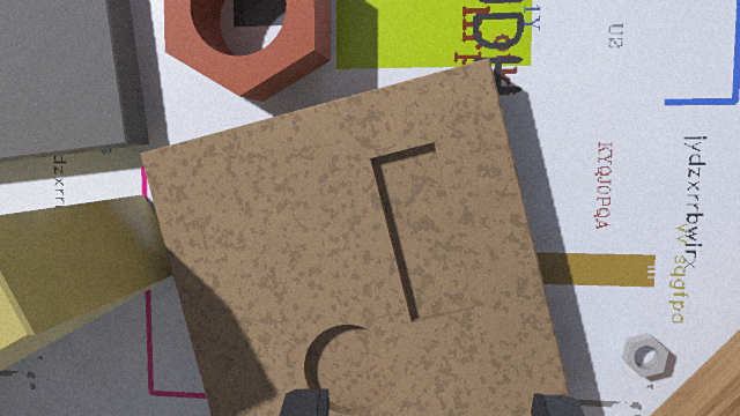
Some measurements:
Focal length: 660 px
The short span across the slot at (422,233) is 1.6 centimetres.
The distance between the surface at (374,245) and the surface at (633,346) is 7.2 centimetres.
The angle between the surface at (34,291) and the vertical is 0°.
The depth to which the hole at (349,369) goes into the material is 0.4 centimetres.
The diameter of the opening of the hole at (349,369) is 2.4 centimetres.
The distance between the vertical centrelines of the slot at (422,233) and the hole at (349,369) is 4.1 centimetres.
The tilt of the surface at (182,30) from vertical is 90°.
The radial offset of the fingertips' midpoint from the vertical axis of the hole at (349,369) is 2.7 centimetres.
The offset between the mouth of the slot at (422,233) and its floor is 0.4 centimetres.
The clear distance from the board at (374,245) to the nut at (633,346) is 1.6 centimetres.
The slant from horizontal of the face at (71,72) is 0°.
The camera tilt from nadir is 10°.
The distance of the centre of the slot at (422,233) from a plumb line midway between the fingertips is 2.4 centimetres.
